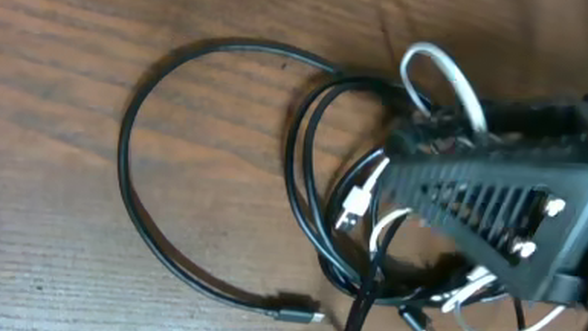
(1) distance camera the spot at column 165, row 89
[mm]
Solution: 249 mm.
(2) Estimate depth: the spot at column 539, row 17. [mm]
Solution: 314 mm.
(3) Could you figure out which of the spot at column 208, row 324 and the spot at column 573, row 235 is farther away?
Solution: The spot at column 208, row 324.
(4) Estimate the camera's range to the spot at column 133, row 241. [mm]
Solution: 248 mm.
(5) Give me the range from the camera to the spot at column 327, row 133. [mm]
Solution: 274 mm.
